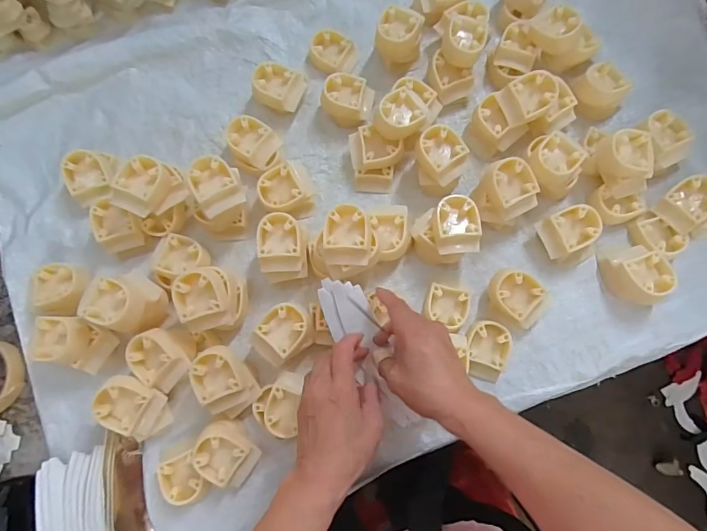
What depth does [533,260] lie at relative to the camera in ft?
1.638

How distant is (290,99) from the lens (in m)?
0.525

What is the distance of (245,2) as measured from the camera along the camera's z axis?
57.2 centimetres

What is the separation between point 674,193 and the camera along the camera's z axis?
47.9 cm

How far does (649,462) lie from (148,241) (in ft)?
4.207

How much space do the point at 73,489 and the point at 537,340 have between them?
20.28 inches

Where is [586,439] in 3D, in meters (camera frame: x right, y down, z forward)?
(0.612, 0.456, 1.130)

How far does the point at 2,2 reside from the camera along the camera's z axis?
1.754 ft

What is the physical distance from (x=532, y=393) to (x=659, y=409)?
0.928 m

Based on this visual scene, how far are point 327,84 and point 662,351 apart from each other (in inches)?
19.21

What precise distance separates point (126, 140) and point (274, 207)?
8.86 inches

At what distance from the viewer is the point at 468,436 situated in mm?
323

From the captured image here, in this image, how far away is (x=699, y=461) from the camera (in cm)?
112.2

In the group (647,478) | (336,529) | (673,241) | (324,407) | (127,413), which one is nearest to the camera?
(324,407)

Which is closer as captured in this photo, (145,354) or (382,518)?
(145,354)

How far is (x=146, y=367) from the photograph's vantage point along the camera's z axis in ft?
1.479

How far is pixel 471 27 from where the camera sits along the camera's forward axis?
50.6cm

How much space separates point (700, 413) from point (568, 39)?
110.6 cm

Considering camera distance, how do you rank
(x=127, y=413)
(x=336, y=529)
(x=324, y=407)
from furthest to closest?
1. (x=336, y=529)
2. (x=127, y=413)
3. (x=324, y=407)

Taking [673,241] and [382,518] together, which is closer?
[673,241]

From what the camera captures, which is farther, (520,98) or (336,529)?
(336,529)

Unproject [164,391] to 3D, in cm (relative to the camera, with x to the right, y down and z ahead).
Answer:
(-19.6, 13.1, 44.7)

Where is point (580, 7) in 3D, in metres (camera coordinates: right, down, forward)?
(0.307, -0.349, 0.583)
